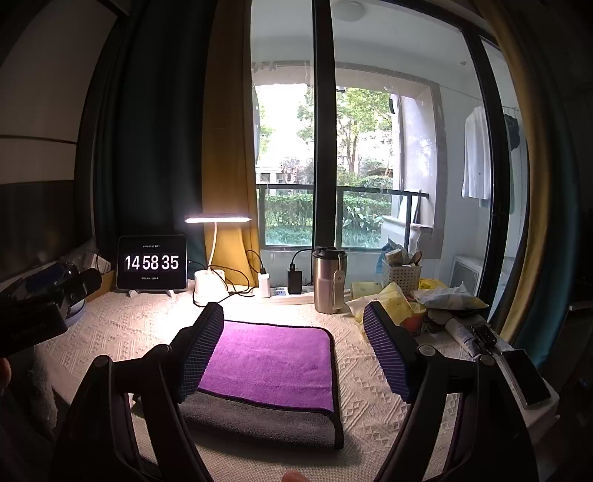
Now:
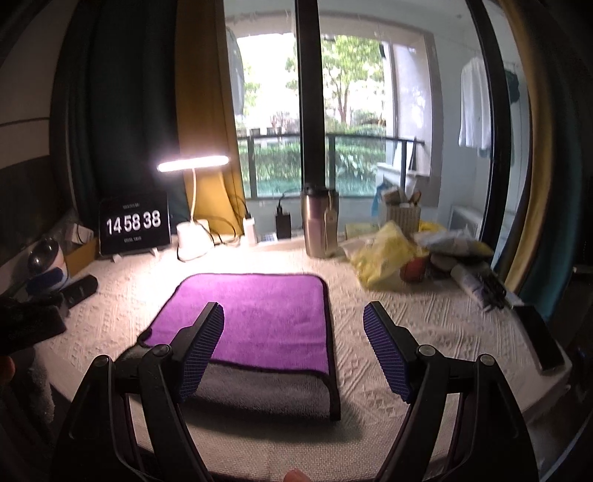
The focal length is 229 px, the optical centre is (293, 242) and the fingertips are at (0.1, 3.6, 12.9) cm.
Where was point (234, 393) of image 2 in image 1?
[252, 425]
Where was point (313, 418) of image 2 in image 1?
[320, 446]
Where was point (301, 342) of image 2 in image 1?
[310, 386]
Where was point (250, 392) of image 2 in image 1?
[267, 424]
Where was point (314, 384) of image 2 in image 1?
[322, 420]
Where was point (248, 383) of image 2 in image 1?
[264, 417]
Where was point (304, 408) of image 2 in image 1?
[313, 438]
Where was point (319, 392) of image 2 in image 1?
[325, 426]
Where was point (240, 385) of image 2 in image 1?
[258, 419]
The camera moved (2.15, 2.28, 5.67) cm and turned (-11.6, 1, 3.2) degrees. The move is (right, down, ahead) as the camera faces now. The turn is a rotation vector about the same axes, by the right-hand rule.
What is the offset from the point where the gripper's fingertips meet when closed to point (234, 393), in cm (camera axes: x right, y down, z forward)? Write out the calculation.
Match in image 1: (252, 425)
Lens distortion: too large to triangulate
Depth ≈ 20.7 cm
Right of the camera ≈ -6.6 cm
Down from the camera ≈ 16.8 cm
From the fingertips = (right, down, depth) − fingertips = (-6.6, 16.8, 20.7) − (0.1, 3.6, 12.9) = (-6.7, 13.2, 7.8) cm
Between the fingers? no
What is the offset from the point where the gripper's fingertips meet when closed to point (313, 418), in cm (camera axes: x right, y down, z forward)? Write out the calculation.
Match in image 1: (320, 446)
Lens distortion: too large to triangulate
Depth ≈ 17.9 cm
Right of the camera ≈ 2.1 cm
Down from the camera ≈ 17.7 cm
From the fingertips = (right, down, depth) − fingertips = (2.1, 17.7, 17.9) − (0.1, 3.6, 12.9) = (2.0, 14.1, 5.0) cm
Between the fingers? no
